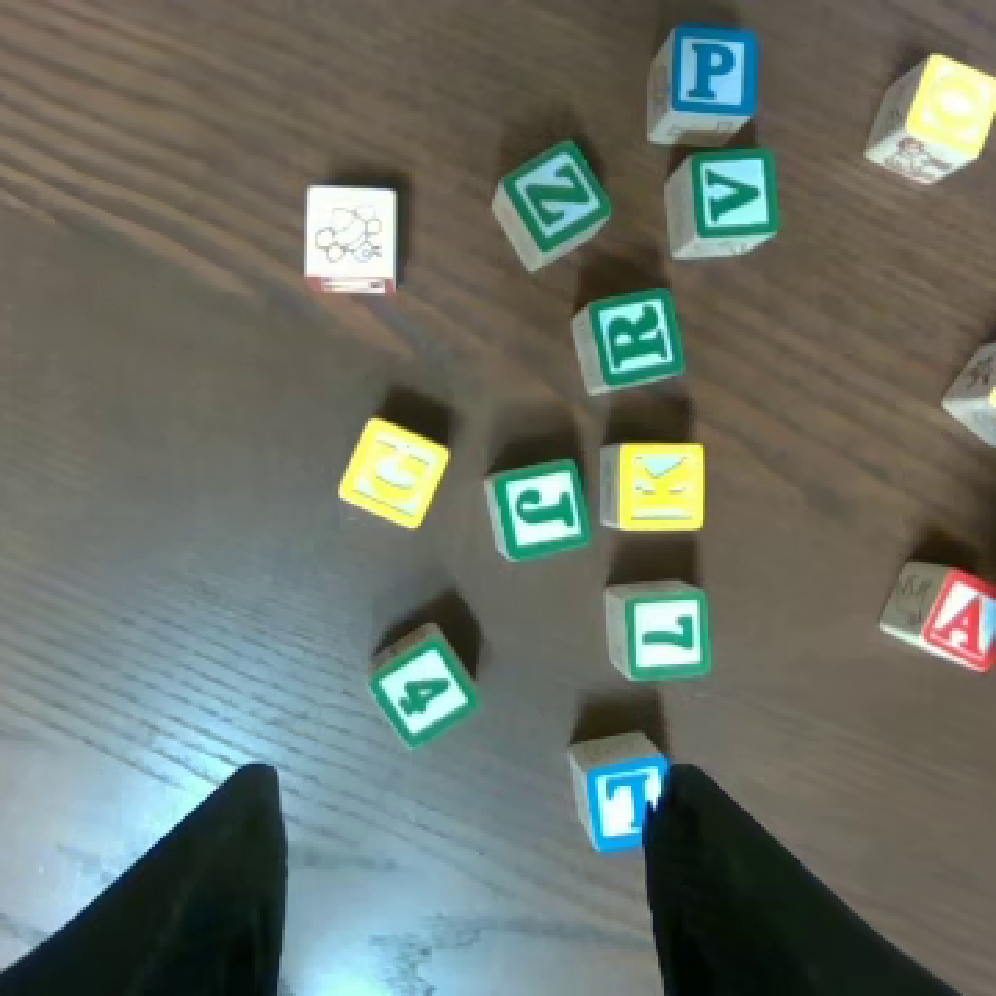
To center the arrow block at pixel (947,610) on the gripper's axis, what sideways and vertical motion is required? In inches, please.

6.9 inches to the right and 4.1 inches down

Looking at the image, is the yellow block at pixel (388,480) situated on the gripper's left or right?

left

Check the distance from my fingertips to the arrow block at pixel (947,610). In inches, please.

around 11.3 inches

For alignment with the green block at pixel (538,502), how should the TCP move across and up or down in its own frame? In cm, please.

2.7 centimetres to the right and 6.5 centimetres down

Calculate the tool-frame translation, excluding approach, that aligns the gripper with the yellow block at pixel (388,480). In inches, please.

0.9 inches to the left and 2.2 inches down

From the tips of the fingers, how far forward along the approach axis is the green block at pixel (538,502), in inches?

around 8.2 inches

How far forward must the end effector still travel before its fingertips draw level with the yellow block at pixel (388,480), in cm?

around 20.7 centimetres

